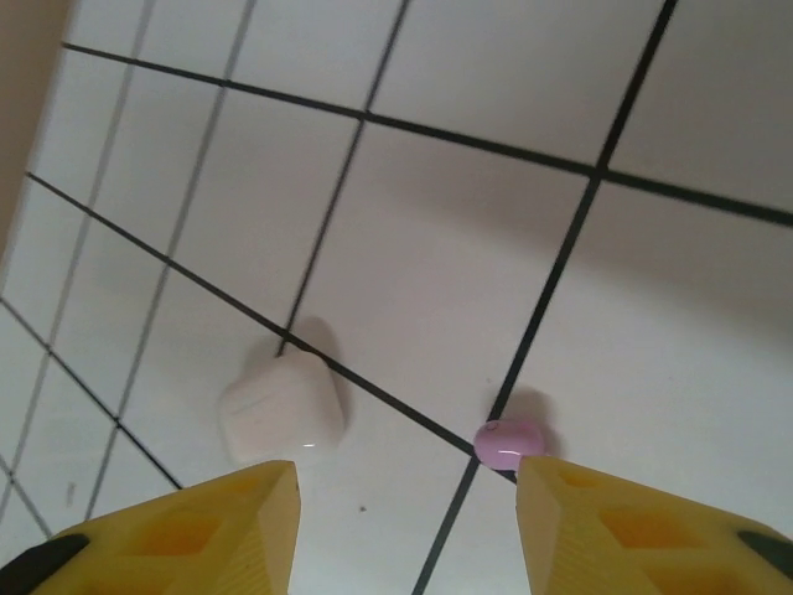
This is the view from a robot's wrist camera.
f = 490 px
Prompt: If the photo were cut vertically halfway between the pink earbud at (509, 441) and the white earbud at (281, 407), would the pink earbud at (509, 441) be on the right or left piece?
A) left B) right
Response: B)

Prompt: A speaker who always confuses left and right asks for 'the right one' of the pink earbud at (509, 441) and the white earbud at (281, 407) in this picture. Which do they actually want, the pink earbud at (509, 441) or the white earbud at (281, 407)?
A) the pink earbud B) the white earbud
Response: B)

